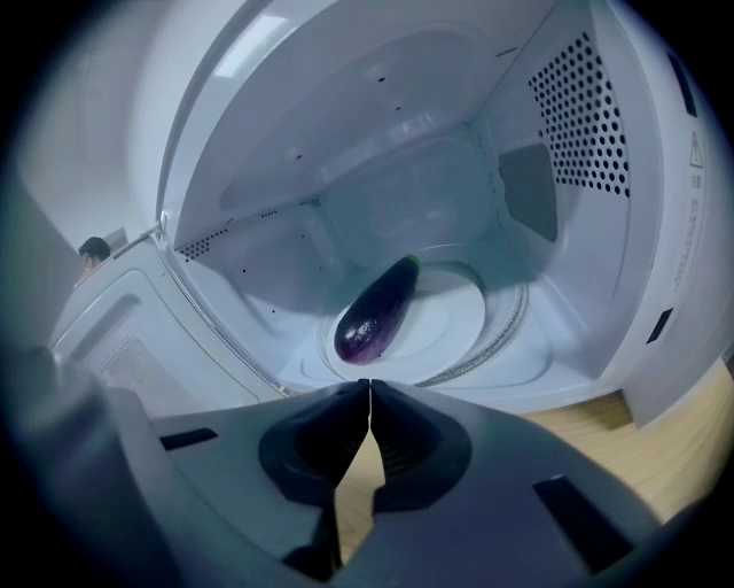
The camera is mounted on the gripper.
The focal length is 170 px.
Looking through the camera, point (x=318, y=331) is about 24.6cm away.
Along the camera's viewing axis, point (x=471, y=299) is 16.4cm out.
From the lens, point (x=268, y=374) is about 17.7cm away.
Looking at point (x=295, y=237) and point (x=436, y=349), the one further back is point (x=295, y=237).
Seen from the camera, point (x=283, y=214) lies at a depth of 23.1cm.
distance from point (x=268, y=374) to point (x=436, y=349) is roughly 18.6cm
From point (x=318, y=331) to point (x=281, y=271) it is 10.2cm.
